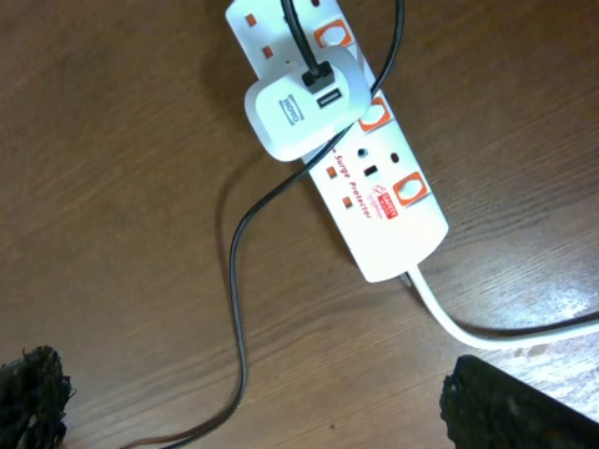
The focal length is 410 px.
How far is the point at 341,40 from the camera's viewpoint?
25.6cm

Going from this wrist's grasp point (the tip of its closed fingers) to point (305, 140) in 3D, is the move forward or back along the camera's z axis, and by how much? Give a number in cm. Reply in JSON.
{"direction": "forward", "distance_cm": 13.8}

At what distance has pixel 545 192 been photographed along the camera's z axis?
0.970 feet

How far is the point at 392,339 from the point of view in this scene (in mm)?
314

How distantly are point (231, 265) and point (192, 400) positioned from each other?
0.122m

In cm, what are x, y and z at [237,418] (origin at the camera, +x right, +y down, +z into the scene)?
(-5.1, 15.8, 32.7)

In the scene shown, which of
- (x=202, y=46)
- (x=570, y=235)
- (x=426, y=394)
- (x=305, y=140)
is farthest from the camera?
(x=426, y=394)

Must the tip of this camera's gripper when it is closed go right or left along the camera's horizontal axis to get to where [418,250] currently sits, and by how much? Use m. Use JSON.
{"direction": "right", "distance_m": 0.087}

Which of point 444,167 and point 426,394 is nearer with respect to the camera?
point 444,167

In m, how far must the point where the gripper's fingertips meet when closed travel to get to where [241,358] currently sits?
0.236

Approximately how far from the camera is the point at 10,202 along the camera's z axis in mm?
297

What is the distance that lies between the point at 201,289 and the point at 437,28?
0.816ft

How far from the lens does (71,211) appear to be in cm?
29.8

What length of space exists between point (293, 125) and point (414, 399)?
232mm

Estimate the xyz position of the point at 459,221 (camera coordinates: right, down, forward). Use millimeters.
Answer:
(113, -2, 299)

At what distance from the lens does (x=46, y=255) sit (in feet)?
0.996

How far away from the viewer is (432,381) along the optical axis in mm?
320

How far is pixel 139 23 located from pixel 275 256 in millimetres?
194

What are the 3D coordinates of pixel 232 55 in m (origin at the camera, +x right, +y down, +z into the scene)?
(-0.047, -0.118, 0.279)

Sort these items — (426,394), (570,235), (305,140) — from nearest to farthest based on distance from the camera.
(305,140), (570,235), (426,394)

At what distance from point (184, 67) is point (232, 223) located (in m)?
0.117

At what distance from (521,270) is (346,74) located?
193 millimetres

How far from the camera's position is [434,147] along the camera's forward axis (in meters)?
0.290

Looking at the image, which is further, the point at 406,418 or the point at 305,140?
the point at 406,418

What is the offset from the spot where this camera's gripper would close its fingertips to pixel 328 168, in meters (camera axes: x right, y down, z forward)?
(0.028, -0.071, 0.173)

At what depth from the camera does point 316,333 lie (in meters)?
0.314
